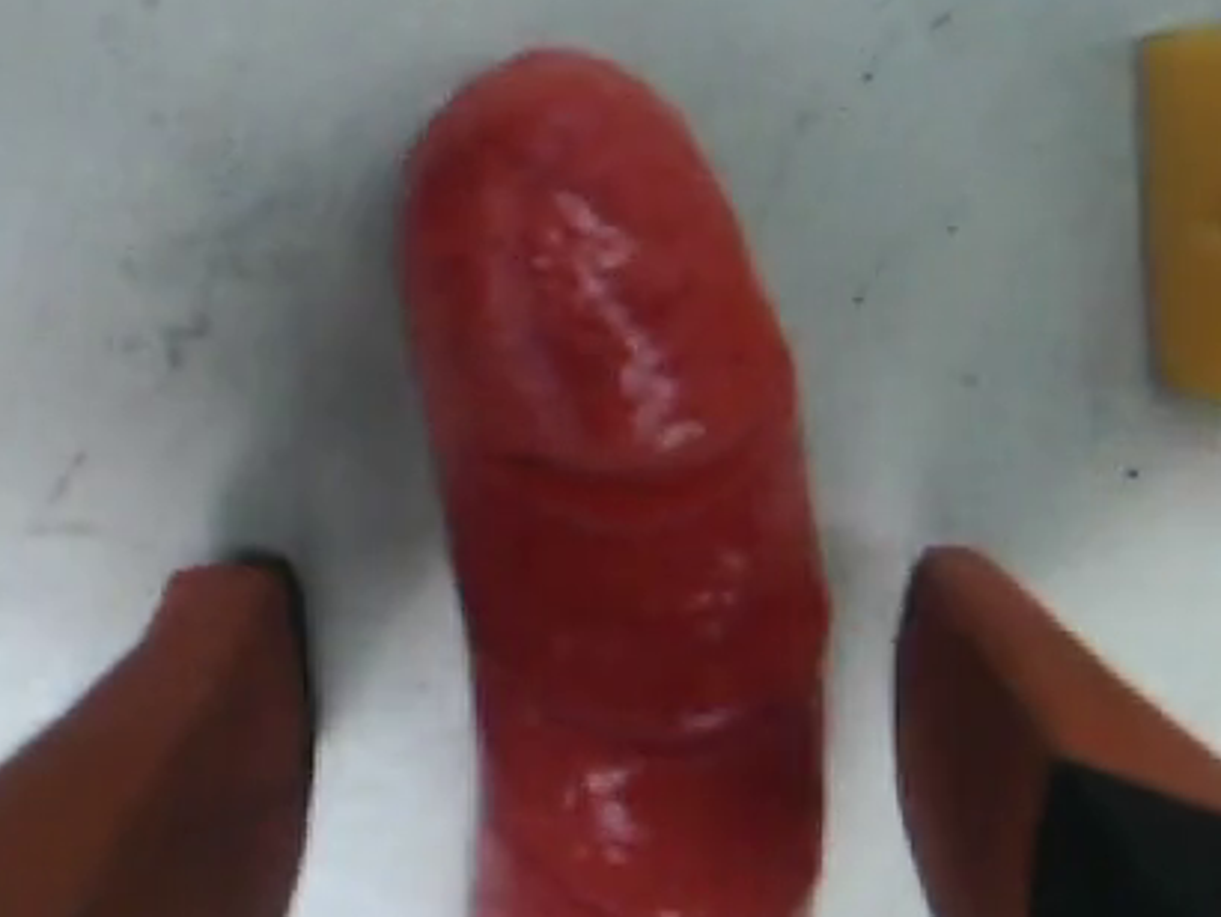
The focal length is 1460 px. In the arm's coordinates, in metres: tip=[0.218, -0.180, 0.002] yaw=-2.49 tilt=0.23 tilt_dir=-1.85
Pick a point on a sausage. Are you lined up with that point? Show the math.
Sausage: pixel (620, 617)
Where the gripper would land: (605, 670)
Gap right in the picture ≈ -0.002 m
Gap up in the picture ≈ 0.013 m
Picture right, in the arm's axes = (cos(yaw), sin(yaw)) = (cos(-2.49), sin(-2.49)) = (-0.795, -0.606)
Picture up, in the arm's axes = (-sin(yaw), cos(yaw)) = (0.606, -0.795)
Move = gap right * picture right + gap up * picture up = -0.002 * (-0.795, -0.606) + 0.013 * (0.606, -0.795) = (0.009, -0.009) m
New position = tip + move = (0.218, -0.180) + (0.009, -0.009) = (0.227, -0.189) m
Distance to move = sqrt(0.009^2 + (-0.009)^2) = 0.013 m
Lined up (within 0.02 m)? 0.013 < 0.02, so yes
